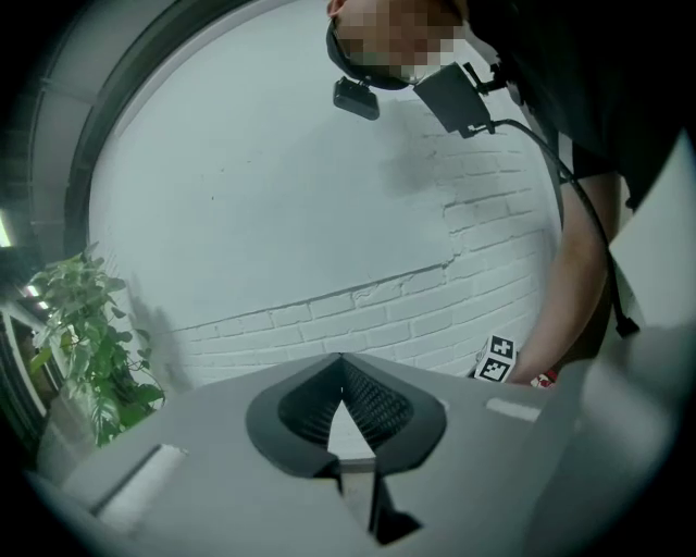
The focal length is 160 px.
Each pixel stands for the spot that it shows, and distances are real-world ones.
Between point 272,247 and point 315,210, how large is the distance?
0.487 feet

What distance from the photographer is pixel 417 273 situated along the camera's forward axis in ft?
1.278

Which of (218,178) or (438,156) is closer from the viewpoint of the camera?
(438,156)

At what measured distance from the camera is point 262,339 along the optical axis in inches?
19.04

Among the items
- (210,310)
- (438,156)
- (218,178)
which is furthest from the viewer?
(210,310)

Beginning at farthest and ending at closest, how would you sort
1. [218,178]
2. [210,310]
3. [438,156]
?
[210,310]
[218,178]
[438,156]

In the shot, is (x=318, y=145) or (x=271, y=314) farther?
(x=271, y=314)

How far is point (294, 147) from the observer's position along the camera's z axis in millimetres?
336

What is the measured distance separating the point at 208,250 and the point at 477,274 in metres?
0.795

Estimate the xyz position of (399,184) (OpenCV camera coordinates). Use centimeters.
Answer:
(11.9, -21.5, 34.0)

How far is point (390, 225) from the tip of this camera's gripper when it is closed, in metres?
0.321

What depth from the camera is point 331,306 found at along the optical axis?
430mm

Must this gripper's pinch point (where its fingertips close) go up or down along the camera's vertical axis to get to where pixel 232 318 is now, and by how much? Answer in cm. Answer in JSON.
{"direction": "down", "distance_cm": 8.4}

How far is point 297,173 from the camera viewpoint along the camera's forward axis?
0.352 metres

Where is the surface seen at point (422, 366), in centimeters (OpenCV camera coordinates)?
(23.3, 27.8, 45.2)

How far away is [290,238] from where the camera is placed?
392 millimetres

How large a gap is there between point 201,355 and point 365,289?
0.788 metres

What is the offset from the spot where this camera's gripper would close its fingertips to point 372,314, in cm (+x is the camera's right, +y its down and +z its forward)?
(5.7, 4.6, 31.5)

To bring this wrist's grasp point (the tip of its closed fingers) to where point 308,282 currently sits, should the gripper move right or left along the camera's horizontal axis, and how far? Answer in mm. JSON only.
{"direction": "left", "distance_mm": 110}

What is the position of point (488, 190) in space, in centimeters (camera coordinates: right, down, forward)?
(36.8, -22.7, 32.2)

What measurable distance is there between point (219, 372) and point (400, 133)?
3.546 feet

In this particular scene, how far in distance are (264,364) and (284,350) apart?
0.125 metres

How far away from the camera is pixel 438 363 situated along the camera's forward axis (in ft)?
1.463

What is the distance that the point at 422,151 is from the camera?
1.039ft

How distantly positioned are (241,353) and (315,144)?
2.303 ft

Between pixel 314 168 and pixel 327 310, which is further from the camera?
pixel 327 310

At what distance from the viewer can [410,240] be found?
36.8 centimetres
